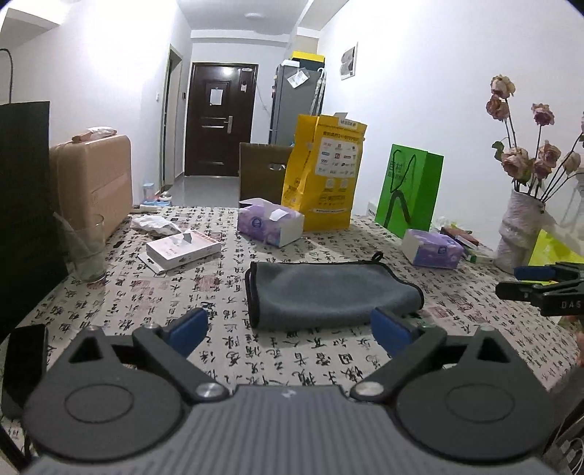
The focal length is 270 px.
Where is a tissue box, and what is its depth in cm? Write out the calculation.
Position in the image: (270, 223)
Edges: (238, 213), (301, 234)
Apparent size = √((301 − 238)² + (234 − 213)²) = 66 px
Real size ≈ 16.1 cm
Depth = focal length × real size / apparent size = 270 × 16.1 / 66 = 65.9 cm
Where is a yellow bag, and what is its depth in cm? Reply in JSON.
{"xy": [325, 183], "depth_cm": 65.8}
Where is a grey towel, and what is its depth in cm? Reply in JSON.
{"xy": [325, 292], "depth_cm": 44.1}
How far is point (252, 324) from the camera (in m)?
0.365
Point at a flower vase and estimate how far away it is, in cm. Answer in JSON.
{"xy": [518, 234], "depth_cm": 57.2}
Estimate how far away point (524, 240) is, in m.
0.559
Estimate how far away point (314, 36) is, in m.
3.021
